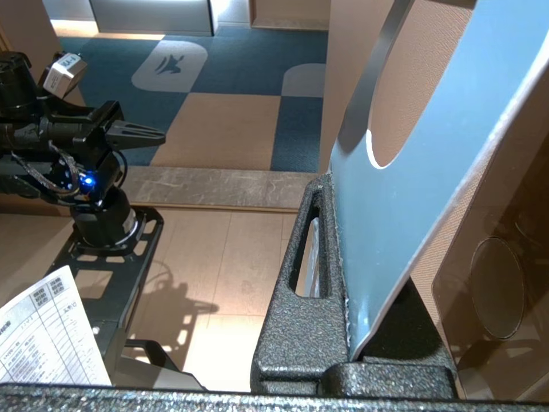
Q1. Taking 47 cm as the threshold, is the printed sheet at (28,337) beyond it from the camera? (Y/N)
A1. N

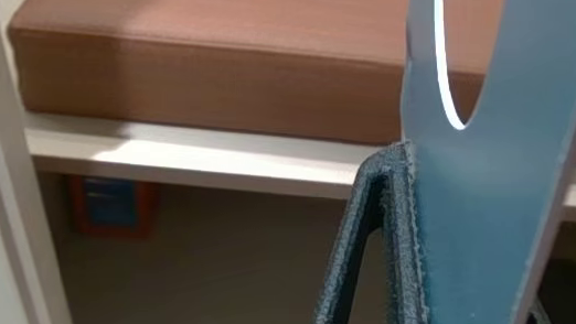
Q2. Taking 46 cm as the threshold, is the surface at (171,64) beyond it from the camera? (Y/N)
A2. Y

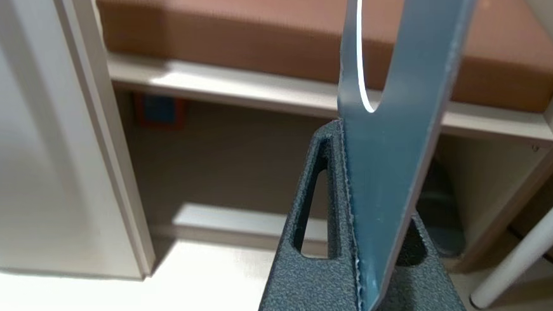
Q3. Taking 200 cm as the threshold, is the surface at (147,281) beyond it from the camera? (Y/N)
A3. N

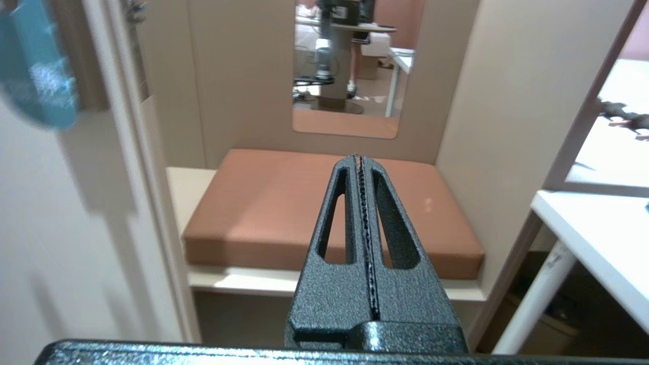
Q4. Taking 70 cm as the threshold, is the sign at (35,76) beyond it from the camera? (Y/N)
A4. N

